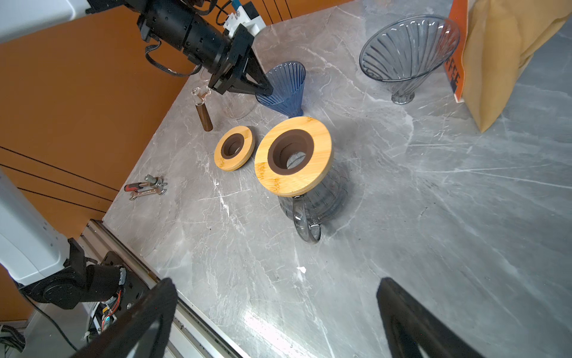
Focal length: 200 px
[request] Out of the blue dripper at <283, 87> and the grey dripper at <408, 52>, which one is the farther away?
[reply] The blue dripper
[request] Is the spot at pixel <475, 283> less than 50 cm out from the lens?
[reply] Yes
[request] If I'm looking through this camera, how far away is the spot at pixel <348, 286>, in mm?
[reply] Approximately 251 mm
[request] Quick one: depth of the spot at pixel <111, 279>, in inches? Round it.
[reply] Approximately 16 in
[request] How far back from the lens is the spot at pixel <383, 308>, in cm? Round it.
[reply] Approximately 9 cm
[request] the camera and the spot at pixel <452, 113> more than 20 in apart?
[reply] No
